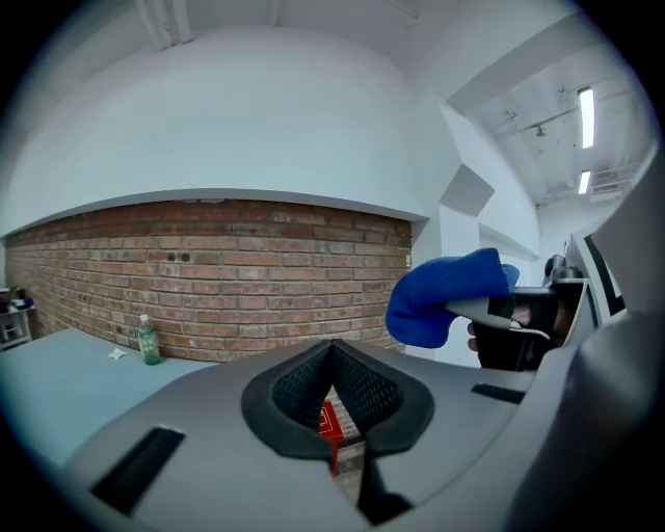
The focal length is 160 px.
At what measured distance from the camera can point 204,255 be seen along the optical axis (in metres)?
0.526

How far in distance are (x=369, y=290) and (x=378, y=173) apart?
0.534 metres

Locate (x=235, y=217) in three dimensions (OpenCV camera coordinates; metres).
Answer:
(-0.386, -0.185, 0.563)

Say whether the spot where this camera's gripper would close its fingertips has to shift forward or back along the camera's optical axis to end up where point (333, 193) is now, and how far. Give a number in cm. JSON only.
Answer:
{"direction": "forward", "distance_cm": 42.8}

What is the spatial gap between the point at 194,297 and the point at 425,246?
1.081 m

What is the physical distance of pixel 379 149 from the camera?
60.3cm

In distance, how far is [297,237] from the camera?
2.099 ft

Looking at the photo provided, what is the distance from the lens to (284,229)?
0.624 metres

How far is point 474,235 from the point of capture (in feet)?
2.424

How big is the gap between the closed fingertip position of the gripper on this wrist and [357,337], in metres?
0.692

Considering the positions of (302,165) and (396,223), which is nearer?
(302,165)

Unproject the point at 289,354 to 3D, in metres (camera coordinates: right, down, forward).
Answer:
(-0.025, 0.054, 0.084)

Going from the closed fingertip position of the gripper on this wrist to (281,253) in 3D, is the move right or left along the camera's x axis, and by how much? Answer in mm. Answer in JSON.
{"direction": "left", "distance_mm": 211}

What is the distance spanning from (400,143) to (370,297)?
794 millimetres

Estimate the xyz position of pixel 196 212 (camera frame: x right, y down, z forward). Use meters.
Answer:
(-0.550, -0.210, 0.512)

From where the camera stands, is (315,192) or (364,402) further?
(315,192)

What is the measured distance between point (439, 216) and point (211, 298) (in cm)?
106.5

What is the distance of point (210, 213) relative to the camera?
0.530m

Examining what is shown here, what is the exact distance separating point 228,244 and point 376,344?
33.04 inches

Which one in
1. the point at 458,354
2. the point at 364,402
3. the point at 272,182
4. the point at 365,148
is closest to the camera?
the point at 364,402

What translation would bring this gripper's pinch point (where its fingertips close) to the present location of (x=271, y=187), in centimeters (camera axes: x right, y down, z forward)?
(-20.5, -30.6, 36.4)

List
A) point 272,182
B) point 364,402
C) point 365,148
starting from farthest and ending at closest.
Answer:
1. point 365,148
2. point 272,182
3. point 364,402

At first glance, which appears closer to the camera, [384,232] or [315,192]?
[315,192]

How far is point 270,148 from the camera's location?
468 millimetres

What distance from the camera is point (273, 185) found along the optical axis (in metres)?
0.476

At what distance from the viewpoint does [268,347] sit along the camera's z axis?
0.594 metres

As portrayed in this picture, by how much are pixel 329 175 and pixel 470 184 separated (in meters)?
0.702
